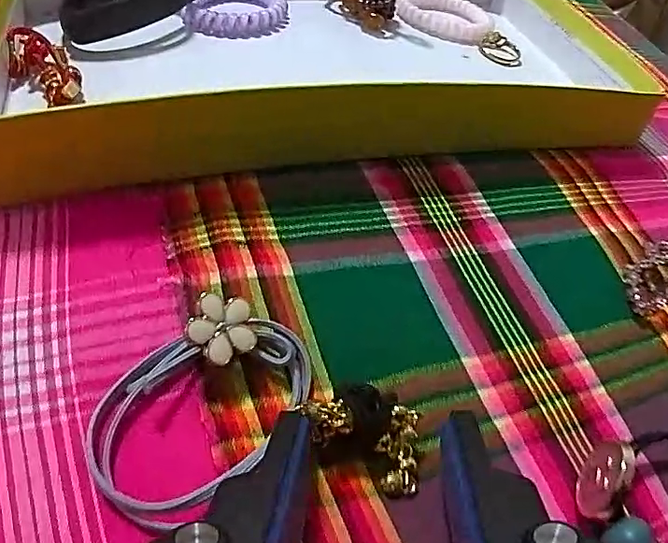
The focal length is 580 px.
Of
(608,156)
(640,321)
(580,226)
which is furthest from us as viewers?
(608,156)

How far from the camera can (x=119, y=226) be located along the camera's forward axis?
163 millimetres

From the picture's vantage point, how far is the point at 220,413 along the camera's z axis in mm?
131

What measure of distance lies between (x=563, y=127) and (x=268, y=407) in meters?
0.166

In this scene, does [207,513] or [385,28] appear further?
[385,28]

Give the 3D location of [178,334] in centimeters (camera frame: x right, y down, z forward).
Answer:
(-4.0, 1.6, 14.3)

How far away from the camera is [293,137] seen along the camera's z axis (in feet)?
0.592

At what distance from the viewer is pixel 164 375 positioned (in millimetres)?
135

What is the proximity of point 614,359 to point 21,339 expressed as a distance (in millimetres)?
170

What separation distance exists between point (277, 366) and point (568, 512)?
82 millimetres

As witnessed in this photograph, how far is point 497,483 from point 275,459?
0.131 feet

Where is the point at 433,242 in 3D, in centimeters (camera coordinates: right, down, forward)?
(3.1, -0.9, 17.9)

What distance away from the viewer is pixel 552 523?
76mm

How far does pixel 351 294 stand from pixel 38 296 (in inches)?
3.45

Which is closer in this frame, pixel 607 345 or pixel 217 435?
pixel 217 435

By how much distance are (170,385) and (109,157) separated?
73 millimetres

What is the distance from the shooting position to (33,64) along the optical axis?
0.648 ft

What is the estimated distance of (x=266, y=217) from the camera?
0.175 meters

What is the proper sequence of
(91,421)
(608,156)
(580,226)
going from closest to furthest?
(91,421)
(580,226)
(608,156)

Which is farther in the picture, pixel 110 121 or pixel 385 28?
pixel 385 28

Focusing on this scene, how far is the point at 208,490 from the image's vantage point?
0.117 meters

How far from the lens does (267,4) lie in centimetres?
26.6

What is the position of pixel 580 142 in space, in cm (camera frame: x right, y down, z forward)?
(10.6, -5.7, 22.9)
